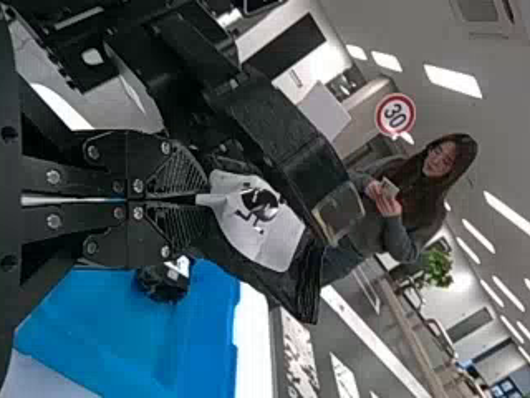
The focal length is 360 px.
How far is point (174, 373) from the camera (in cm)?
44.1
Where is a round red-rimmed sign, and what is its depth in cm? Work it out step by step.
Location: (395, 111)
Edges: (395, 93), (395, 136)
Span in pixels = 136 - 93 = 43 px
True span ≈ 48.4 cm
Depth = focal length × true span / span in pixels = 360 × 48.4 / 43 = 405.2 cm
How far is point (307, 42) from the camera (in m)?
6.924
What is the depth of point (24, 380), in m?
0.308
